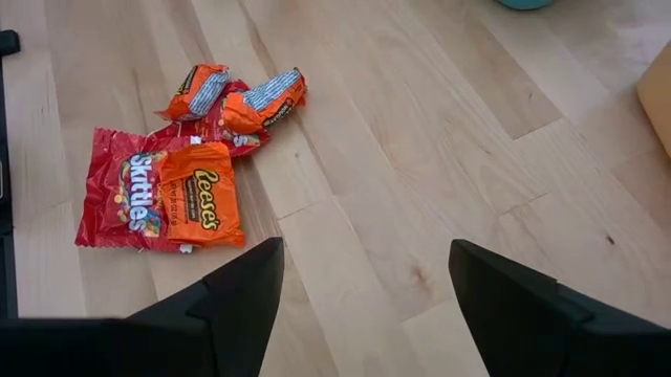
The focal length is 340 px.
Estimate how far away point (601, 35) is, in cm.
28.8
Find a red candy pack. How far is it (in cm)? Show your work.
Location: (124, 220)
Endpoints: (126, 246), (138, 135)
Size in the image = sqrt((138 - 126)**2 + (246 - 135)**2) = 112 px
Real size ~ 7.8 cm
Distance from the camera = focal length * real size / size in the image = 340 * 7.8 / 112 = 23.7 cm
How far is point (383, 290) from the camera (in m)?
0.22
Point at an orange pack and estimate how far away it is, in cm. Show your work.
Location: (196, 187)
Endpoints: (190, 146), (206, 245)
Size in the image = sqrt((206 - 190)**2 + (245 - 146)**2) = 100 px
Real size ~ 6.9 cm
Distance from the camera = focal length * real size / size in the image = 340 * 6.9 / 100 = 23.5 cm
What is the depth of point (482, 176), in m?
0.25
